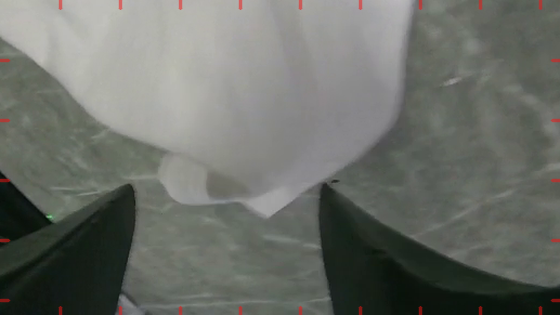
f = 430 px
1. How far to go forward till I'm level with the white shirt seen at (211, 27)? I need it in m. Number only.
0.098
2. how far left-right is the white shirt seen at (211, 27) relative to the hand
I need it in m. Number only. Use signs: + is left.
0.010
